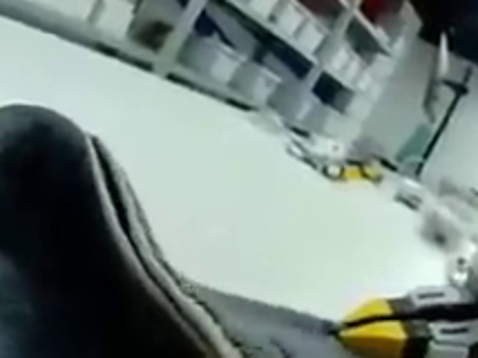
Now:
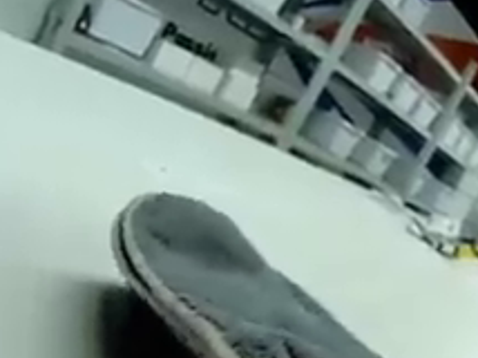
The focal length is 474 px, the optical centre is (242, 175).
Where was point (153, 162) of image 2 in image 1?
out of view
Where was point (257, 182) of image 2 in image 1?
[103, 101]
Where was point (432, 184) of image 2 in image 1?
[319, 109]
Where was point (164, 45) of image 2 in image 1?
out of view
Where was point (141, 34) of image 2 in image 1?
out of view
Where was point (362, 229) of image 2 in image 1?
[231, 150]
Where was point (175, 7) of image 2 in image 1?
out of view
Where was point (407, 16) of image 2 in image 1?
out of view
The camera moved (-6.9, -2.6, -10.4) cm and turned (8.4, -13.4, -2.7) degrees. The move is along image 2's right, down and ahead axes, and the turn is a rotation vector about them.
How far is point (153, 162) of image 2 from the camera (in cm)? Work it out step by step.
In image 1: out of view, so can't triangulate
Depth by eye ≈ 60.8 cm
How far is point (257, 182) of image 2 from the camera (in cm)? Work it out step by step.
In image 1: (103, 101)
Lens distortion: too large to triangulate
Depth by eye ≈ 84.5 cm
